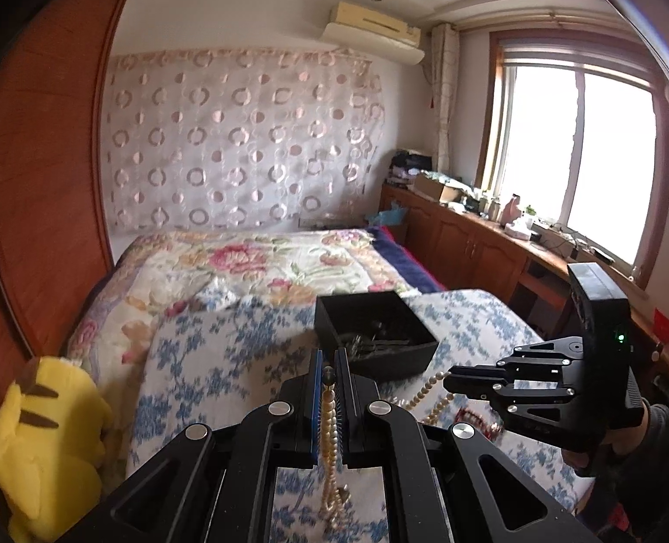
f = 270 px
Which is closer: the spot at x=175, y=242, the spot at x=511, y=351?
The spot at x=511, y=351, by the look of it.
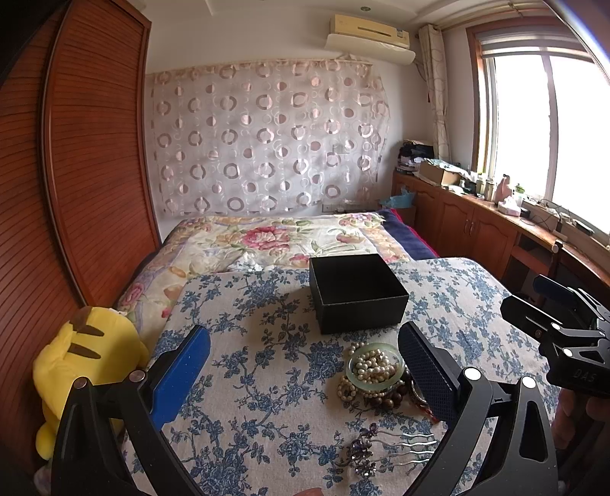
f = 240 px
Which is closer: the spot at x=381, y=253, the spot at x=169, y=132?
The spot at x=381, y=253, by the look of it.
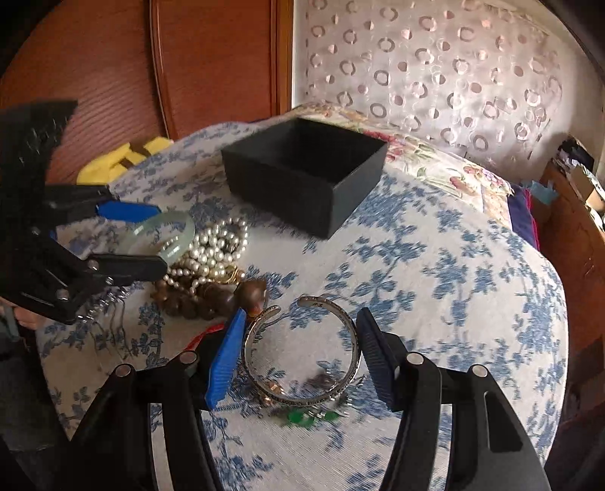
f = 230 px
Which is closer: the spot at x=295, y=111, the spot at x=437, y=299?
The spot at x=437, y=299, by the look of it.
